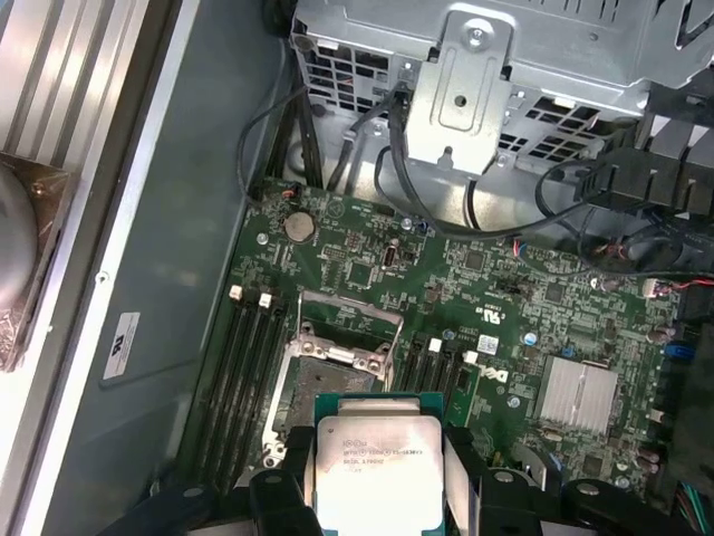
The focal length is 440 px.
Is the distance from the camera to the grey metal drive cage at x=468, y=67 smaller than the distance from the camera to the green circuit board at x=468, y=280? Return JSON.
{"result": true}

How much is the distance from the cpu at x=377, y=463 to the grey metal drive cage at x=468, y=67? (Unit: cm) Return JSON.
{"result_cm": 19.7}

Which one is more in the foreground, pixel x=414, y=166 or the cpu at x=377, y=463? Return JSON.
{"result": "cpu at x=377, y=463"}

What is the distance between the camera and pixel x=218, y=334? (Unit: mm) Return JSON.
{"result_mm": 306}

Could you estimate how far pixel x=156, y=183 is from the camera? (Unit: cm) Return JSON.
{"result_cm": 17.8}

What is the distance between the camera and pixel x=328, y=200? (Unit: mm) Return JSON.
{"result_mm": 311}

